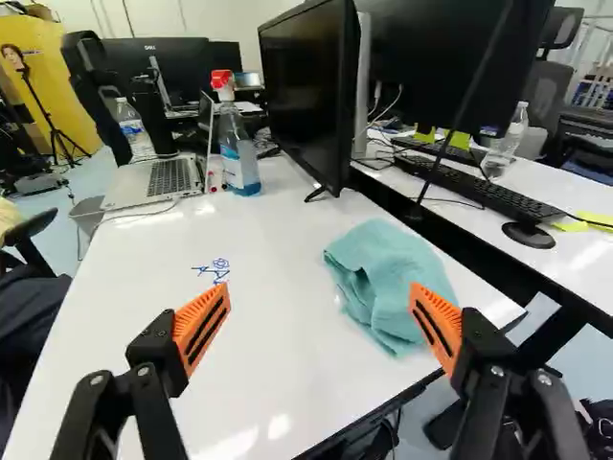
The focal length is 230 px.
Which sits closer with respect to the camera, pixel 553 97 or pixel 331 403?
pixel 331 403

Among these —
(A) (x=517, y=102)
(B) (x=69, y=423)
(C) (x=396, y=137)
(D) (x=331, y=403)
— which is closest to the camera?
(B) (x=69, y=423)

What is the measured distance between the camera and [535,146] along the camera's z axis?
1.333m

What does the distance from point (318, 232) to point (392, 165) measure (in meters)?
0.445

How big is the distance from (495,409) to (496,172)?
2.459ft

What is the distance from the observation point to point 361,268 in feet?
1.103

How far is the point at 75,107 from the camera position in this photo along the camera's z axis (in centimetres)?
267.5

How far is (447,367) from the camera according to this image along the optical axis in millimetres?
127

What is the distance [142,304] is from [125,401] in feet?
0.885

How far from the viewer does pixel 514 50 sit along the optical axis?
43.0cm

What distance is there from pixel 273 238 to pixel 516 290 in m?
0.454

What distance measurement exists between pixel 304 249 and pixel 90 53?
4.089 ft

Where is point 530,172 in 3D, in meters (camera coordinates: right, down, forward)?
(0.678, -0.210, 0.710)

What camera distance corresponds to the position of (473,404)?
0.091 m

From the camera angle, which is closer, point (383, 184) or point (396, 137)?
point (383, 184)

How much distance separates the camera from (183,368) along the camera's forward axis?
0.121 metres

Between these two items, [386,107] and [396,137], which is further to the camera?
[396,137]

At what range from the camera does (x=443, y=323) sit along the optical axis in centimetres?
13.1

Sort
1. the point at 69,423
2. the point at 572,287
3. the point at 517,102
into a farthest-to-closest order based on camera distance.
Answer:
the point at 517,102
the point at 572,287
the point at 69,423

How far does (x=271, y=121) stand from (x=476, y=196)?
69.2cm

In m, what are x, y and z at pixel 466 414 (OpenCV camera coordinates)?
(0.059, 0.069, 0.088)

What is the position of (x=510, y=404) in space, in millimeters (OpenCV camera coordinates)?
(89, 75, 101)

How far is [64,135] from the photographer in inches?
105.90
